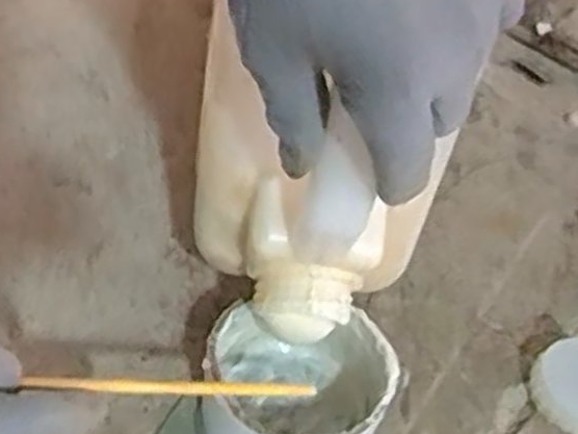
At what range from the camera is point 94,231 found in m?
0.47

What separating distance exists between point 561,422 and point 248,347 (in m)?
0.16

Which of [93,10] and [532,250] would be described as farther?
[93,10]

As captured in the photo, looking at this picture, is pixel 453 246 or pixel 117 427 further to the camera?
pixel 453 246

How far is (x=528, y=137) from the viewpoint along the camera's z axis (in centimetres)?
57.5

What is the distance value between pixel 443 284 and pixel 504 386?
0.220 feet

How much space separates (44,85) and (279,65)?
0.33 metres

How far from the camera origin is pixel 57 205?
0.48m

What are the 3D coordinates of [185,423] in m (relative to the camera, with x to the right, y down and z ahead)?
(-0.051, 0.100, 0.394)

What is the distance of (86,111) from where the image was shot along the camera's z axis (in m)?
0.53

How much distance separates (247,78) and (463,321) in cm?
20.9

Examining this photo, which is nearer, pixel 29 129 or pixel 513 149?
pixel 29 129

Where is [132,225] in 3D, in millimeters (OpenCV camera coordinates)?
(-93, 5, 476)

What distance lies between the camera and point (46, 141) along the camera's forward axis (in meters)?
0.51

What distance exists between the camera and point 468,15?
9.72 inches

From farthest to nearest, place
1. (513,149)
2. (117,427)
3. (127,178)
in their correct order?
(513,149) → (127,178) → (117,427)

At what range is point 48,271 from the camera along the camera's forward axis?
445 millimetres

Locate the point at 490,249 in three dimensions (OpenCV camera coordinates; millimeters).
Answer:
(119, 19, 511)

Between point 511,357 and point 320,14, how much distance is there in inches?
10.85

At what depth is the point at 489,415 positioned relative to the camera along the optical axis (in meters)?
0.43

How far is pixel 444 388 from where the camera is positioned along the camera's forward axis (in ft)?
1.44

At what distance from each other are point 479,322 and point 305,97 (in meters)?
0.24

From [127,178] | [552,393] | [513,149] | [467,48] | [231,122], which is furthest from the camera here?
[513,149]
